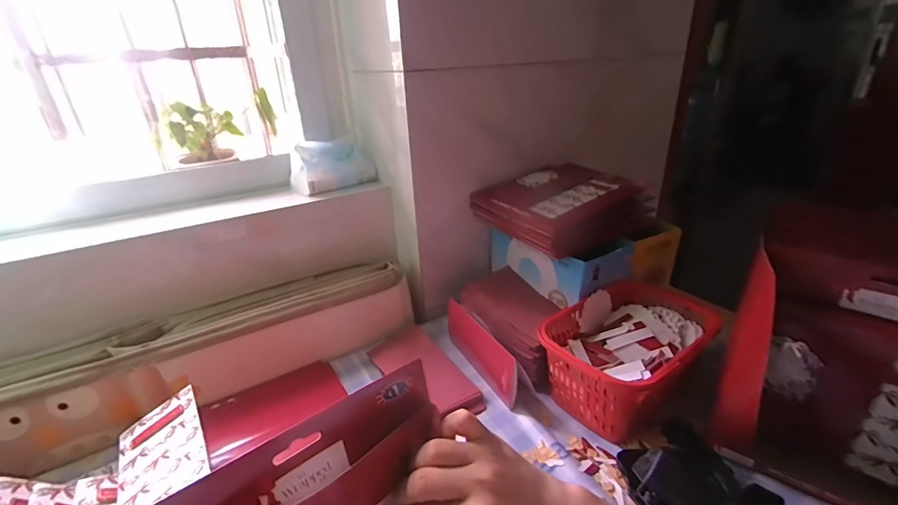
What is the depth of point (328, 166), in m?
0.697
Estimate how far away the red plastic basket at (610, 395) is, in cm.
55.4
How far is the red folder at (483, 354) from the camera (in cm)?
60.0
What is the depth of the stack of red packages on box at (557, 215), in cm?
68.5
